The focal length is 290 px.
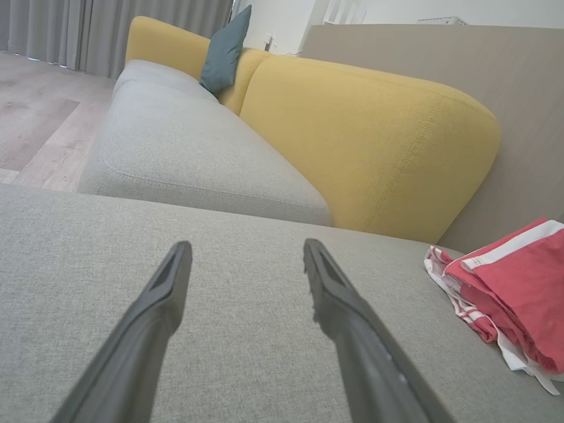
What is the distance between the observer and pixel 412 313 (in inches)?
13.29

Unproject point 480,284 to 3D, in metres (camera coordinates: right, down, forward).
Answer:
(0.250, 0.093, 0.386)

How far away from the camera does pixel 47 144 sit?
1.16 m

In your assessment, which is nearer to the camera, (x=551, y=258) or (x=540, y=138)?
(x=551, y=258)

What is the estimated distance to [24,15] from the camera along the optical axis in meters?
2.42

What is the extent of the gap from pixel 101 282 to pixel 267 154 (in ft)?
2.32

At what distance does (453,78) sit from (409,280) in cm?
80.0

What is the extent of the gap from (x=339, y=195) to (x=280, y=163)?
0.19 meters

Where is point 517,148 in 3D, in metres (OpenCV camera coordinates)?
(0.574, -0.154, 0.763)

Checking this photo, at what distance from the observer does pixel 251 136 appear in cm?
104.3

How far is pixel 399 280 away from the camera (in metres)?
0.40

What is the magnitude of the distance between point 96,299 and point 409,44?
4.165 feet

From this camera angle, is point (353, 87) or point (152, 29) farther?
point (152, 29)

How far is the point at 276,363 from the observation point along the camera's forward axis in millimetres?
207

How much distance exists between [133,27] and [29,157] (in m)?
1.83

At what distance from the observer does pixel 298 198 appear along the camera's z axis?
2.254 ft

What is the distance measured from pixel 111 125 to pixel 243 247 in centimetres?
56.0

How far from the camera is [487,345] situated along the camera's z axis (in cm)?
34.1

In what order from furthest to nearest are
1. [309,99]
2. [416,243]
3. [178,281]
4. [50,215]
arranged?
[309,99] → [416,243] → [50,215] → [178,281]

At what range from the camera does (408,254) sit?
0.52 m

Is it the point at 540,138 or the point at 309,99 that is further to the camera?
the point at 309,99

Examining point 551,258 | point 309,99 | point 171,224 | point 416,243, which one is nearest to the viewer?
point 171,224

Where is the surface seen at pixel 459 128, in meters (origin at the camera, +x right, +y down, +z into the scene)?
(0.378, -0.178, 0.667)
